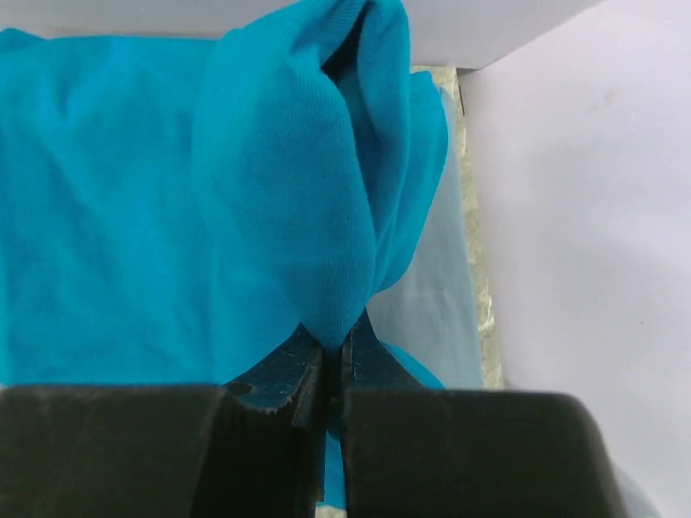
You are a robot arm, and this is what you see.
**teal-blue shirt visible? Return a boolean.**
true

